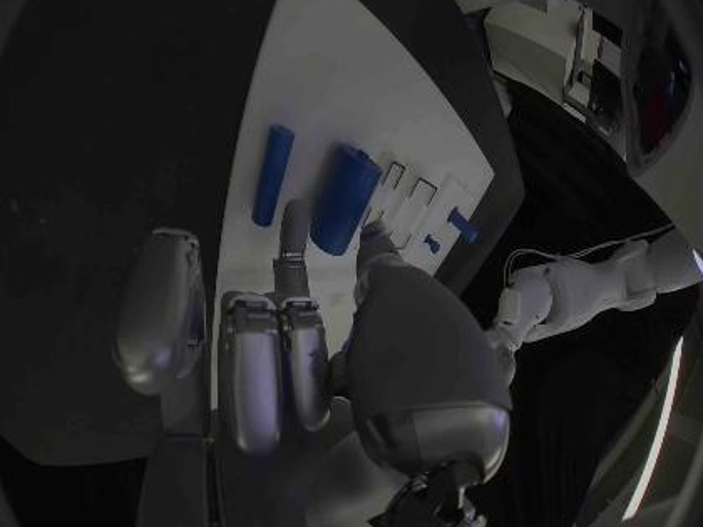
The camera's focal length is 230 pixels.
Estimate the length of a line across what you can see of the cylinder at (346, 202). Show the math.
Physical size ≈ 3.0 cm
Edge pixels: (322, 193), (364, 209)
Size in the image = √((364 - 322)² + (209 - 193)²) = 45 px
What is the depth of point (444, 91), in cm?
16.7
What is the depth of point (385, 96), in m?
0.144
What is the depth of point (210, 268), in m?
0.157
